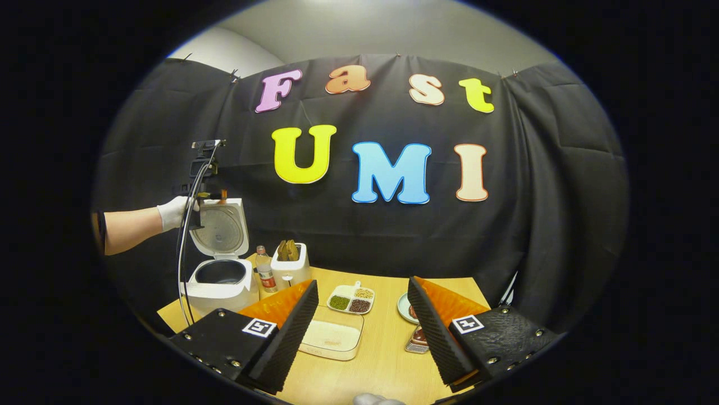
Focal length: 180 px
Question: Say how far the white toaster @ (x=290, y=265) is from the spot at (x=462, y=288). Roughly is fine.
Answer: 65 cm

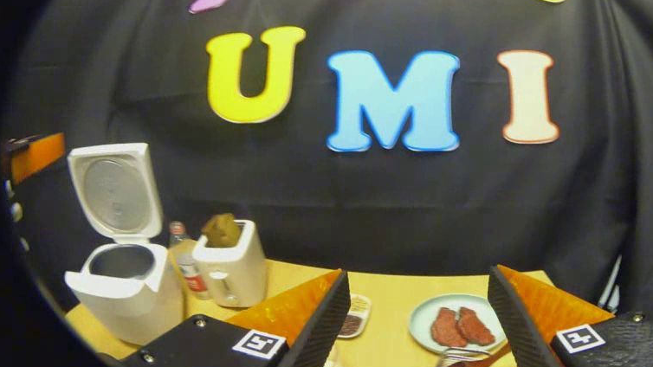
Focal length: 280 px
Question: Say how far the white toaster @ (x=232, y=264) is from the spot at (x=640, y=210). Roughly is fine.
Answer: 102 cm

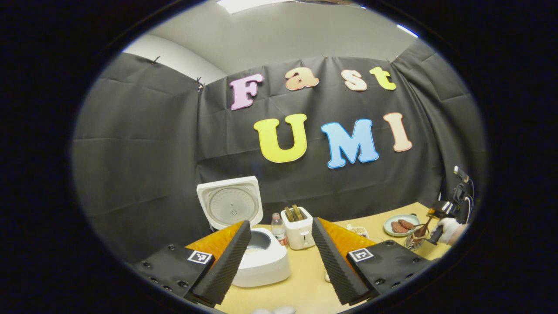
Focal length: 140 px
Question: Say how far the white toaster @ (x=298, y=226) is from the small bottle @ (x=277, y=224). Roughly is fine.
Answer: 11 cm

